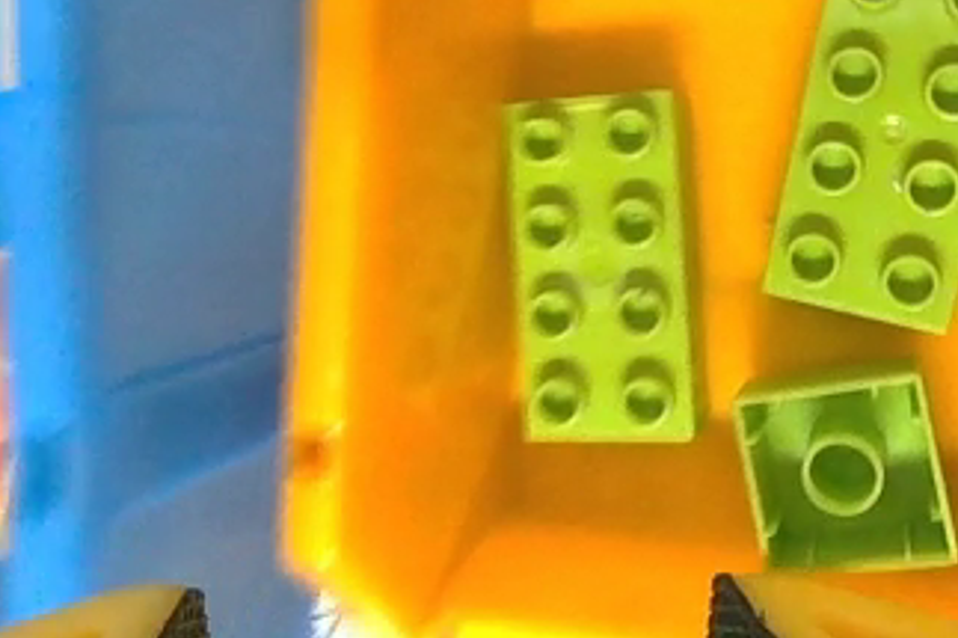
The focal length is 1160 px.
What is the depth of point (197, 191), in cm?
17.6
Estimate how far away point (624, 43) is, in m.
0.23
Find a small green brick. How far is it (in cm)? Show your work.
Position in the image: (597, 209)
Edges: (590, 98), (611, 439)
Apparent span = √((611 − 590)² + (439 − 98)²) = 342 px
True span ≈ 6.2 cm
Distance = focal length × true span / apparent span = 1160 × 6.2 / 342 = 21.0 cm
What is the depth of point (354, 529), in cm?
17.5
